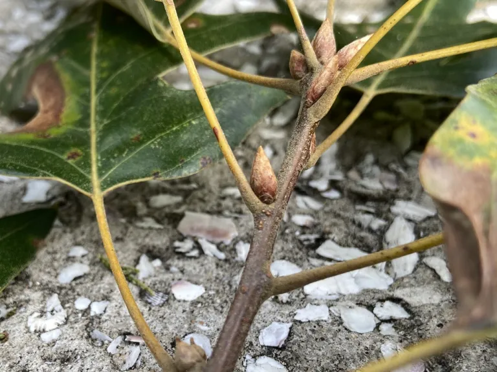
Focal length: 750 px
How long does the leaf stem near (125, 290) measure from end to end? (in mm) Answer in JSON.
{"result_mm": 21}
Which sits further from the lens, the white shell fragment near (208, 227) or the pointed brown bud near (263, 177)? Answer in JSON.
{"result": "white shell fragment"}
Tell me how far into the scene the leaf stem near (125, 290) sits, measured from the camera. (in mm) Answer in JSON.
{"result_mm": 83}
